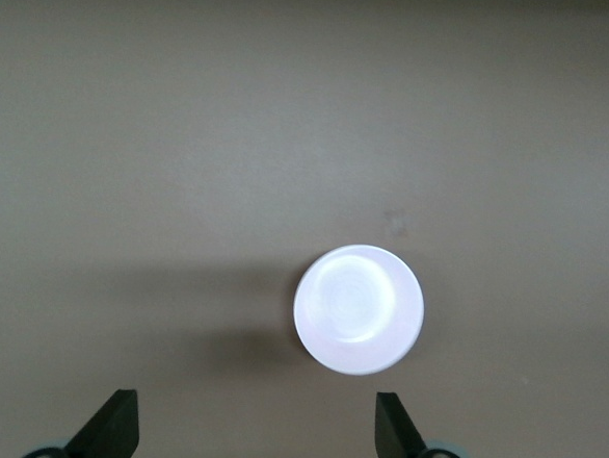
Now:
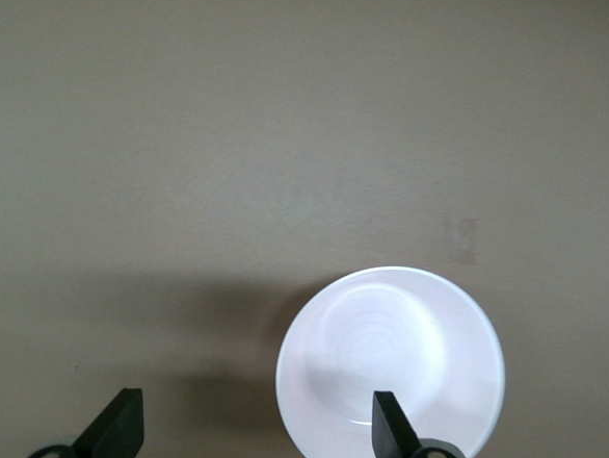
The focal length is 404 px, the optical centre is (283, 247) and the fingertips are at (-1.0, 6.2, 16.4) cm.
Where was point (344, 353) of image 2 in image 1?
[332, 299]
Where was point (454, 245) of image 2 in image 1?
[394, 226]
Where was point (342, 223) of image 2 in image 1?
[321, 219]
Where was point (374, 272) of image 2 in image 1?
[344, 249]
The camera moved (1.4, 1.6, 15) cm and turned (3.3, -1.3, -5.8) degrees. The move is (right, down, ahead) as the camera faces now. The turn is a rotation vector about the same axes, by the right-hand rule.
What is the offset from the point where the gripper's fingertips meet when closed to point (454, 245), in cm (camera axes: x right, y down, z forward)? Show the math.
Same point in image 1: (394, 226)
Lens distortion: small
Corrected for the turn = (394, 226) rotated by (-3.3, 1.3, 5.8) degrees = (404, 261)
Shift in x = 404 - 454 = -50 px
Pixels from centre = 404 - 283 = 121 px
Depth = (focal length × move right - pixels from centre × move ahead) / shift = (404 × 1.4 - 121 × 15) / (-50) = (565.6 - 1815) / (-50) = -1249.4 / (-50) = 25.0 cm
Right of the camera = (x - centre x) × depth / focal length = (454 - 283) × 25.0 / 404 = 10.6 cm
Down from the camera = (y - centre y) × depth / focal length = (245 - 247) × 25.0 / 404 = -0.1 cm
From the fingertips = (right, down, depth) - fingertips = (10.6, -0.1, 25.0) - (-1.0, 6.2, 16.4) = (11.6, -6.3, 8.6) cm
If I closed now, would that point be between the fingertips? no
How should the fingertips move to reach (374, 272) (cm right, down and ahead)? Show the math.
Same point in image 1: (344, 249)
Lens distortion: small
Corrected for the turn = (344, 249) rotated by (-3.3, 1.3, 5.8) degrees = (352, 279)
Shift in x = 352 - 374 = -22 px
Pixels from centre = 352 - 283 = 69 px
Depth = (focal length × move right - pixels from centre × move ahead) / shift = (404 × 1.4 - 69 × 15) / (-22) = (565.6 - 1035) / (-22) = -469.4 / (-22) = 21.3 cm
Right of the camera = (x - centre x) × depth / focal length = (374 - 283) × 21.3 / 404 = 4.8 cm
Down from the camera = (y - centre y) × depth / focal length = (272 - 247) × 21.3 / 404 = 1.3 cm
From the fingertips = (right, down, depth) - fingertips = (4.8, 1.3, 21.3) - (-1.0, 6.2, 16.4) = (5.8, -4.9, 4.9) cm
If I closed now, would that point be between the fingertips? no
